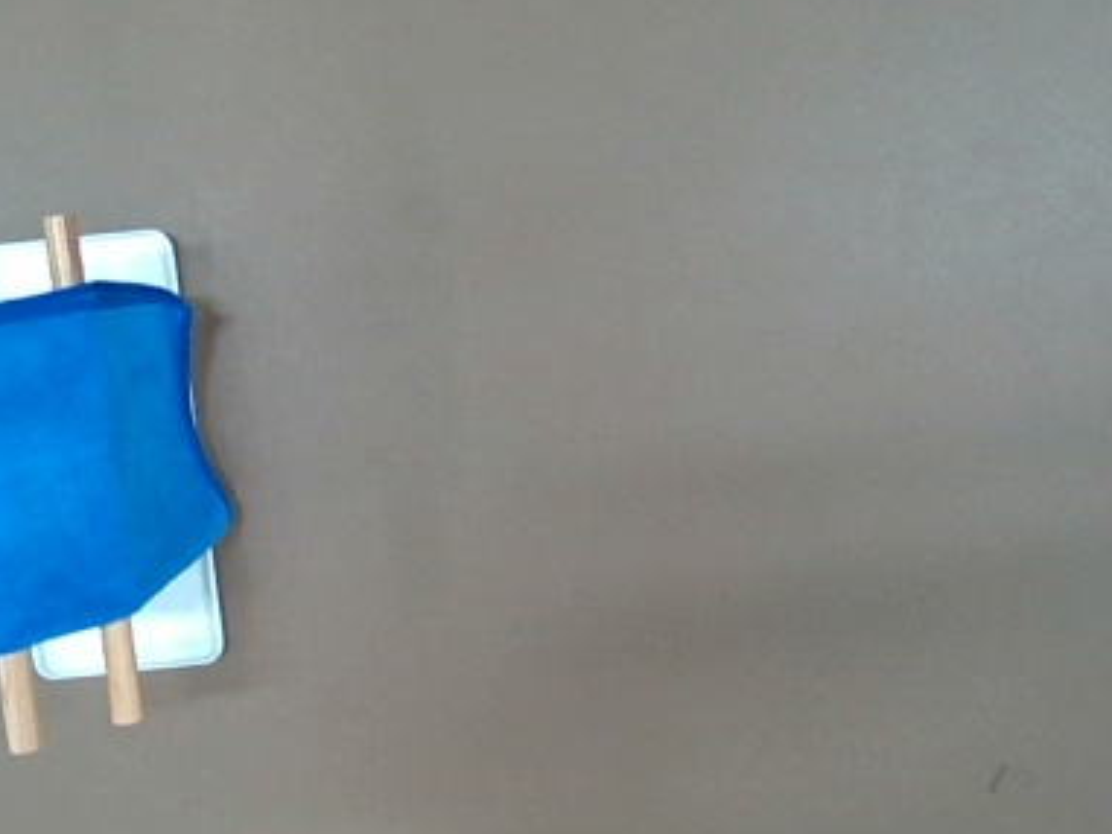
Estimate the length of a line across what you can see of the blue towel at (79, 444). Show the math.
Real span ~ 15.2 cm
Edges: (50, 294), (114, 620)
Span in the image = sqrt((114 - 50)**2 + (620 - 294)**2) = 332 px
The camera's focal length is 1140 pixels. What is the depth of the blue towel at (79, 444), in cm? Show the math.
Depth = focal length * real span / span in the image = 1140 * 15.2 / 332 = 52.2 cm
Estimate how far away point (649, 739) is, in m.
0.659
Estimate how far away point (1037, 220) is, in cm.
63.9
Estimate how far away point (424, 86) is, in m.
0.616
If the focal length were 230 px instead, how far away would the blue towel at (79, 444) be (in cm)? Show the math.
Depth = focal length * real span / span in the image = 230 * 15.2 / 332 = 10.5 cm
